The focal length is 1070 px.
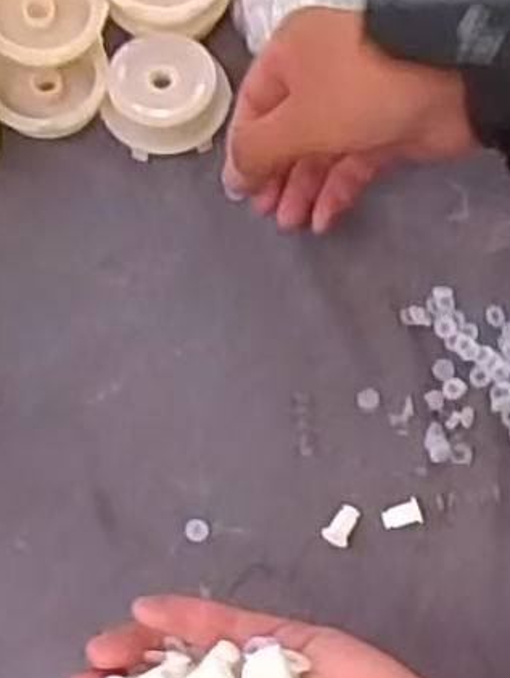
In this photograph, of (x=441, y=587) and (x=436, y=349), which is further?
(x=436, y=349)

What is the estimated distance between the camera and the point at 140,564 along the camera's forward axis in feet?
1.406

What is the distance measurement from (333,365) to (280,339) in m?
0.026

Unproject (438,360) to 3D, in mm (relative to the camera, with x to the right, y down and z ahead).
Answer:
(79, 10, 462)

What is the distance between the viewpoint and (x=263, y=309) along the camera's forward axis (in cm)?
47.5

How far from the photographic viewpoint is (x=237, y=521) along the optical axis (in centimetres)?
43.5

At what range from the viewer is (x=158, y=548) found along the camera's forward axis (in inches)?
16.99

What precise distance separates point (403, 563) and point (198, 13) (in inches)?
10.38

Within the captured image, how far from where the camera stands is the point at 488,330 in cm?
46.3

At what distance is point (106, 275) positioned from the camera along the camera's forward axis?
1.576 ft

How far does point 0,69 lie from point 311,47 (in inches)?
6.05

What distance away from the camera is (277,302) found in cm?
47.6

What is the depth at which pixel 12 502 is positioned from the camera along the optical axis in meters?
0.438

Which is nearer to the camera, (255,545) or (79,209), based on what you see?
(255,545)

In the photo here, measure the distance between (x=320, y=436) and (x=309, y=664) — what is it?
148mm

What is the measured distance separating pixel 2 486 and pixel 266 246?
0.509 feet

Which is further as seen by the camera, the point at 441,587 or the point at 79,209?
the point at 79,209

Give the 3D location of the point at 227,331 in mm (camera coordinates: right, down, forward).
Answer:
(-12, -2, 471)

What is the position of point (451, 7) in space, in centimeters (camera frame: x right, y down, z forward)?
(5.9, -9.8, 33.4)

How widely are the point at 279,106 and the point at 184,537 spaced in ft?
0.574

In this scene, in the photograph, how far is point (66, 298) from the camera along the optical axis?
0.475 m
